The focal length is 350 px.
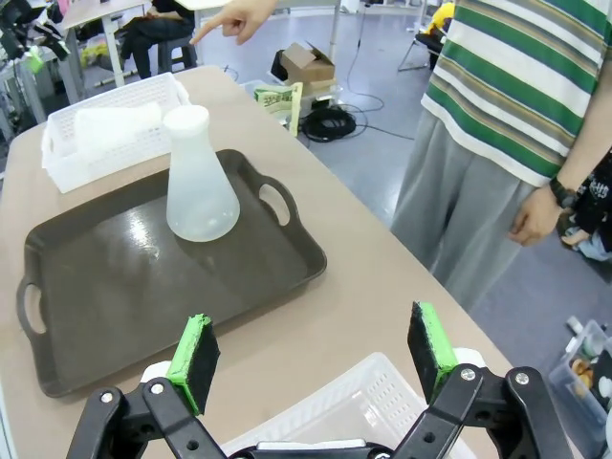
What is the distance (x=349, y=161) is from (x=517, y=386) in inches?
78.88

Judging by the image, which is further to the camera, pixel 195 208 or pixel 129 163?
pixel 129 163

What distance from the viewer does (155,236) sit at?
18.21 inches

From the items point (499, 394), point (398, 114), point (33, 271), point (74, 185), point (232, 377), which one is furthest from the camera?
point (398, 114)

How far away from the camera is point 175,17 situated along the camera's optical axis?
201.0 centimetres

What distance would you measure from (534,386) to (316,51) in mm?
2582

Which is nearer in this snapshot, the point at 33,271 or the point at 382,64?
the point at 33,271

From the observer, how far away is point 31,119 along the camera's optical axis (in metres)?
1.754

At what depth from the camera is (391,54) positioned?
128.02 inches

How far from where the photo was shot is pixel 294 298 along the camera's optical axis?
1.385ft

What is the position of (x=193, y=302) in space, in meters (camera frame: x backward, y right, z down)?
(-0.402, -0.138, 0.078)

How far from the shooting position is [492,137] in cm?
53.9

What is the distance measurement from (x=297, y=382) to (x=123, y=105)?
2.143ft

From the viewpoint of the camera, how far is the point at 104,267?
0.423 metres

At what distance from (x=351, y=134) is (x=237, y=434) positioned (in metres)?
2.115

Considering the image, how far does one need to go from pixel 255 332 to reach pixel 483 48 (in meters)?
0.567

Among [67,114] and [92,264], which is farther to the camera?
[67,114]

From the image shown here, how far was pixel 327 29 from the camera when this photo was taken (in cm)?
362.1

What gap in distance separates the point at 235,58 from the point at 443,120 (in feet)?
9.152

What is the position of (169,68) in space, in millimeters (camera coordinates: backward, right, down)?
(-2369, -1086, -1345)

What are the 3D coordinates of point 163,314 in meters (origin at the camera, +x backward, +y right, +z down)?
(-0.388, -0.174, 0.091)

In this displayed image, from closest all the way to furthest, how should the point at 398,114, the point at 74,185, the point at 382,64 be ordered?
the point at 74,185 < the point at 398,114 < the point at 382,64

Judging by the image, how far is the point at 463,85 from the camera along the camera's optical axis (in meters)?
0.548
